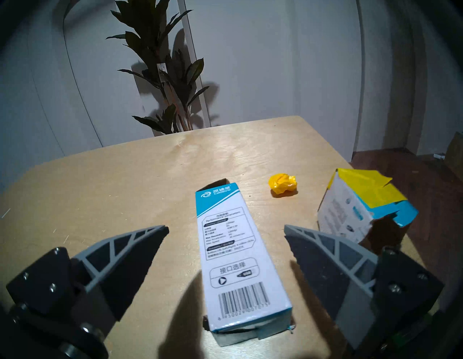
(1) Suppose the fingers open to 7.7 centimeters. Is the crumpled yellow paper ball seen at column 283, row 186 narrow enough to slip between them?
1) Yes
2) No
Solution: 1) Yes
(2) From the camera's point of view, does the slim blue-and-white carton seen at column 233, row 256 need to move closer or farther to get to the crumpled yellow paper ball seen at column 283, row 186?
1) farther
2) closer
Solution: 1) farther
(3) Ignoring left and right, is the slim blue-and-white carton seen at column 233, row 256 up or down from the crumpled yellow paper ball seen at column 283, row 186 in the picture?
1) up
2) down
Solution: 2) down
(4) With the crushed yellow-and-blue box seen at column 363, row 208 as the reference, is the crumpled yellow paper ball seen at column 283, row 186 to its left or right in the image?
1) left
2) right
Solution: 1) left
(5) From the camera's view, does the crushed yellow-and-blue box seen at column 363, row 208 sit to the right or to the left of the slim blue-and-white carton seen at column 233, row 256?
1) right
2) left
Solution: 1) right
(6) The crumpled yellow paper ball seen at column 283, row 186 is where the crushed yellow-and-blue box seen at column 363, row 208 needs to go. Does it have to move closer to the camera or farther from the camera?
1) farther
2) closer
Solution: 1) farther
